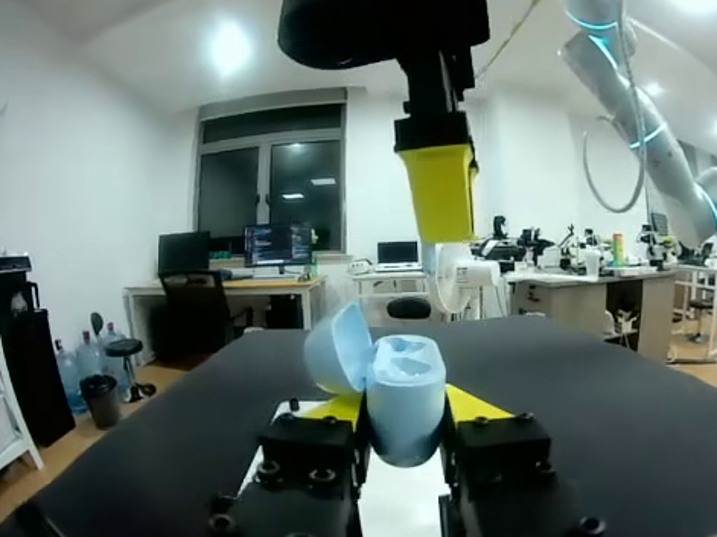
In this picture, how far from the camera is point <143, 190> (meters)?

About 2.347m.

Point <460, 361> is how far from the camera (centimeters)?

About 43.2cm.

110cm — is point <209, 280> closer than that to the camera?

Nope.

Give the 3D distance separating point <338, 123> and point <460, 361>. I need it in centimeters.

About 287.8cm.

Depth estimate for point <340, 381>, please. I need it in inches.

About 4.0in.

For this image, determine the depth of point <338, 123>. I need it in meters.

About 2.852m.

